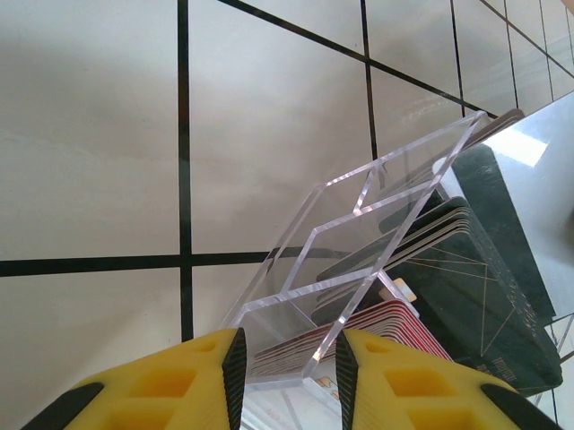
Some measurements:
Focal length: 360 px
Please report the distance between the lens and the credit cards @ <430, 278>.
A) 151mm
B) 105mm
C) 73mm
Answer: B
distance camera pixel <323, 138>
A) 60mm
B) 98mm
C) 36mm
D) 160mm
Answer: D
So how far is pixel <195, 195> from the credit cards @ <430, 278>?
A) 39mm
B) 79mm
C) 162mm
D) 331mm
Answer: B
